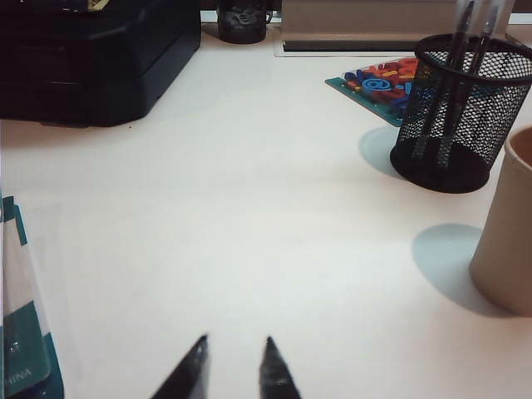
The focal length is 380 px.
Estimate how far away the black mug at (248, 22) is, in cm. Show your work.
Actual size: about 8.1 cm
Opposite edges: (218, 22), (269, 22)
Size in pixels = 269 - 218 = 51 px
Depth = focal length * actual size / size in pixels = 380 * 8.1 / 51 = 60.4 cm
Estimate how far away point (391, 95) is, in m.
0.42
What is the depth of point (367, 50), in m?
0.56
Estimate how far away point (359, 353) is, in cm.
20.4
